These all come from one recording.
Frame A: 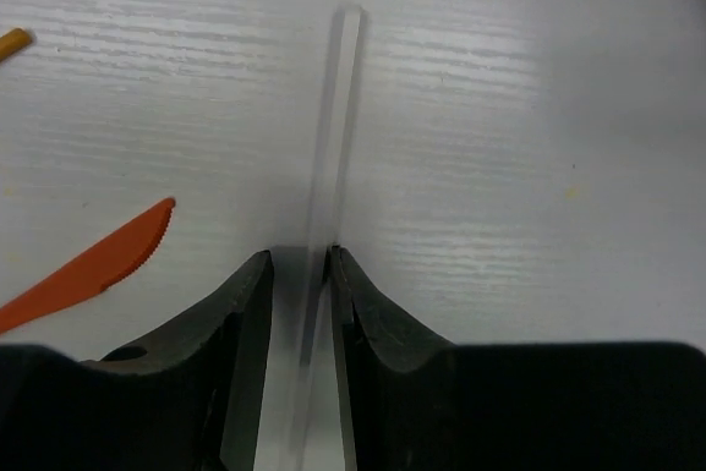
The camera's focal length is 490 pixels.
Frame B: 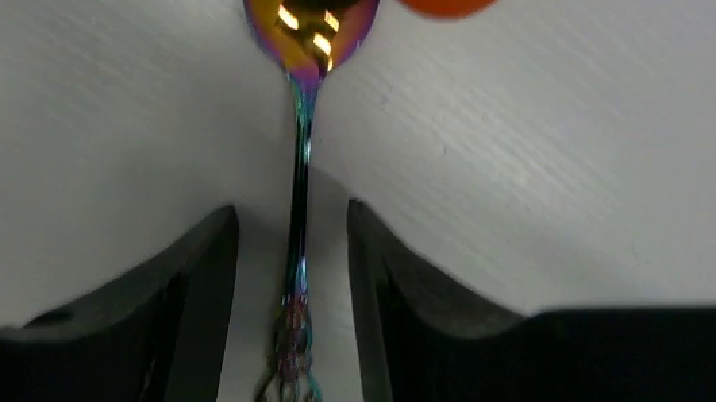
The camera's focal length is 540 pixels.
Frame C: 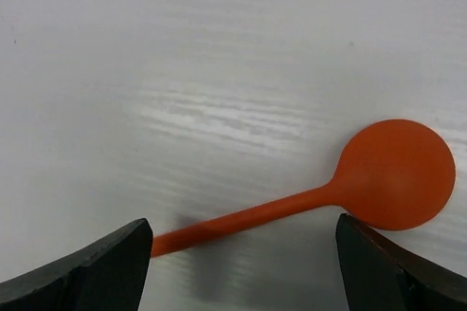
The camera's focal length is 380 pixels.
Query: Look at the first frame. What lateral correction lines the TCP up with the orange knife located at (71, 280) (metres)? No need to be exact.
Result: My estimate is 0.07 m to the left.
